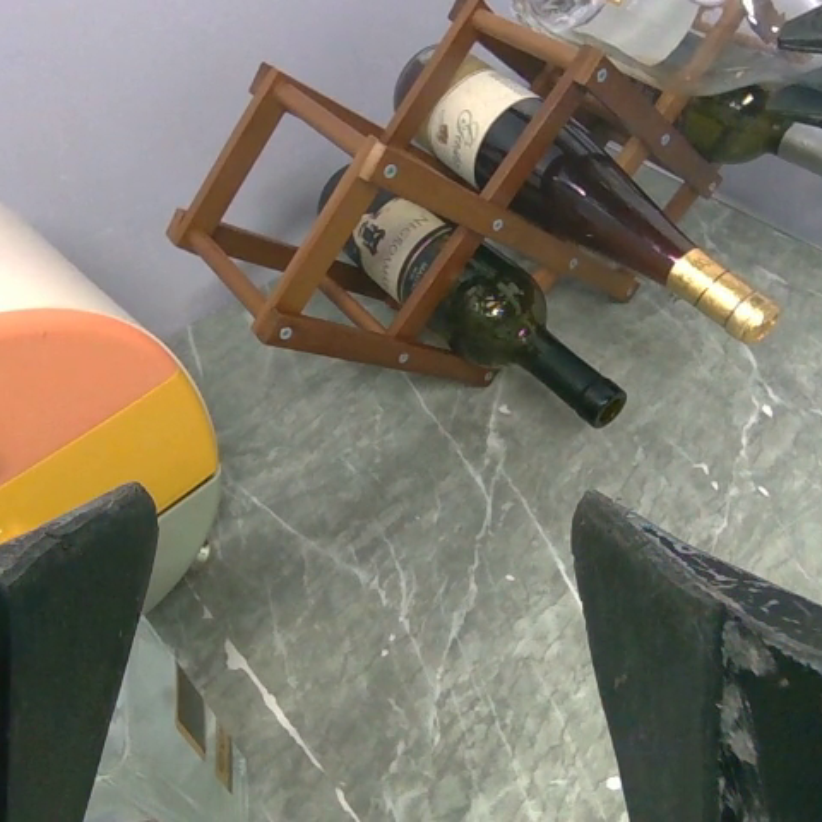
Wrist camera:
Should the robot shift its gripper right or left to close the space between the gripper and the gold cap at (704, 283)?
right
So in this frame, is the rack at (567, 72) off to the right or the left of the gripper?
right
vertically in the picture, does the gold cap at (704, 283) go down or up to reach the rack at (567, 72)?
up
